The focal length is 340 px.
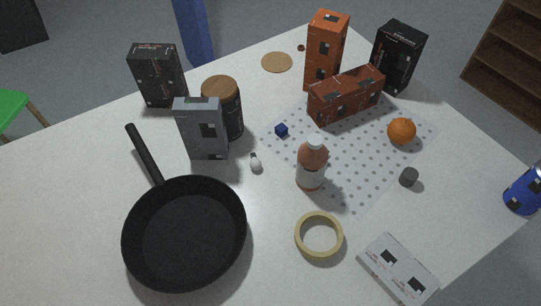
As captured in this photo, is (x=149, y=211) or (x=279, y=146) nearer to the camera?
(x=149, y=211)

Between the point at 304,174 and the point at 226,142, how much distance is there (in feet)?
0.652

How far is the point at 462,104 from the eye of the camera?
2009 mm

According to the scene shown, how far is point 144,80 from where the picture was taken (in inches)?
32.06

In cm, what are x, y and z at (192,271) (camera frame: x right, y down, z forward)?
(-14.8, 22.4, 64.5)

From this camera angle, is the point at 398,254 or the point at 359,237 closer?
the point at 398,254

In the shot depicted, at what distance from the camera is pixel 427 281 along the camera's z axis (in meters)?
0.609

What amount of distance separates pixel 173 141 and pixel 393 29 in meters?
0.592

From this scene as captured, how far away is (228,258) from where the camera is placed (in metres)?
0.651

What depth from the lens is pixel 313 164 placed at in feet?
2.155

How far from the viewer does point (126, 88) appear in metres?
2.133

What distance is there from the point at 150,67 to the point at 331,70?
1.395 ft

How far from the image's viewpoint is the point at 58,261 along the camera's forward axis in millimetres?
663

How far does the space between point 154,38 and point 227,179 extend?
2.006 metres

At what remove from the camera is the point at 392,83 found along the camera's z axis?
0.877 meters

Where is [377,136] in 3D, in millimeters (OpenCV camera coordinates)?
(261, -39, 826)

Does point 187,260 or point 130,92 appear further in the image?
point 130,92

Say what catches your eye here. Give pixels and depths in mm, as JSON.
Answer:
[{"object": "box", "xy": [201, 127], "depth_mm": 697}, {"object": "coaster", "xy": [276, 62], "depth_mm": 984}, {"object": "bulb", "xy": [254, 162], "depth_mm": 758}]
